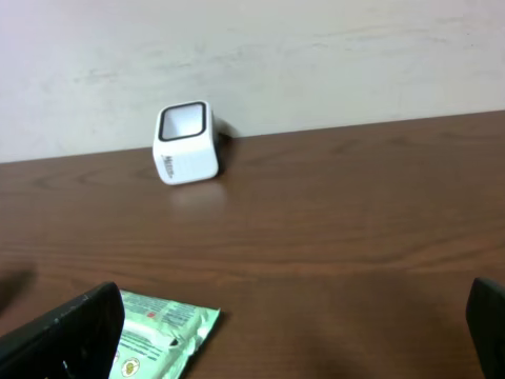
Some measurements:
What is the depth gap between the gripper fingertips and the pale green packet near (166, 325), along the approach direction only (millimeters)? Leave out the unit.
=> 118
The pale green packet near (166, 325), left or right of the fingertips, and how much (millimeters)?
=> left 95
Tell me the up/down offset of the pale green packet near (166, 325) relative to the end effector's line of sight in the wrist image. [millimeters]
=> down 130
